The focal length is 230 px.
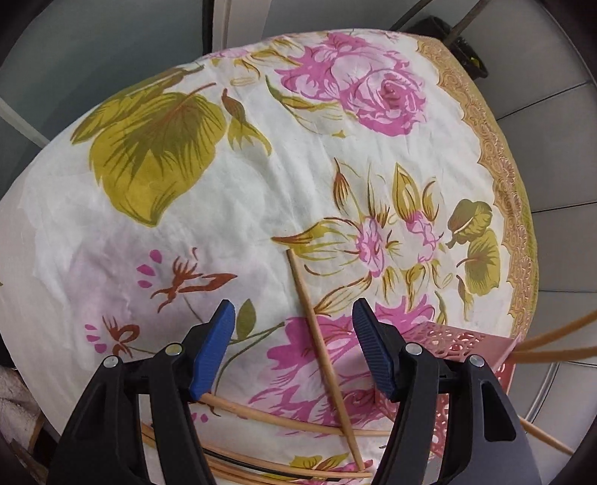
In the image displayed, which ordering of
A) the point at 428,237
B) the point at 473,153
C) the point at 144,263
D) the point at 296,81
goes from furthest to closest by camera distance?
the point at 473,153 → the point at 428,237 → the point at 296,81 → the point at 144,263

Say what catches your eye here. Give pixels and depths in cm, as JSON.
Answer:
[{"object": "single chopstick", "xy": [321, 347], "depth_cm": 15.2}, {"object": "pink perforated basket", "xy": [463, 342], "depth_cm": 12.4}, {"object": "flowered cloth", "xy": [208, 208], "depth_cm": 13.6}]

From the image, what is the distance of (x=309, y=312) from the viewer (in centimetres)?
15.1

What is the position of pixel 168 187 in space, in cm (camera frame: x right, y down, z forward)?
(-8.2, -3.5, 12.7)

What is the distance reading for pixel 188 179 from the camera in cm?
13.2

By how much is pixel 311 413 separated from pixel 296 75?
278 mm

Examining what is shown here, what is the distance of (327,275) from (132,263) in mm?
130

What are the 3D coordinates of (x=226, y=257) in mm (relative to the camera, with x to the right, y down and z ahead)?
(-44, 9, 138)

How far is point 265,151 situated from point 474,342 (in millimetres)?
201

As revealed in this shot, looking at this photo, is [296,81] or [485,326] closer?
[296,81]

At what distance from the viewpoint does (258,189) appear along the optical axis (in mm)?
146

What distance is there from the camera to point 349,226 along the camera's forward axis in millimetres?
165

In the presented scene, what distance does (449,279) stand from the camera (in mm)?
195

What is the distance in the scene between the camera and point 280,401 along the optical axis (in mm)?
141

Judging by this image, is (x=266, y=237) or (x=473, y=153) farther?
(x=473, y=153)

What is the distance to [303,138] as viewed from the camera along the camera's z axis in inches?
6.21

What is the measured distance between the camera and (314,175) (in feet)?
0.52

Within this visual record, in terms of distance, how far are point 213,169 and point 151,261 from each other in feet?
0.23
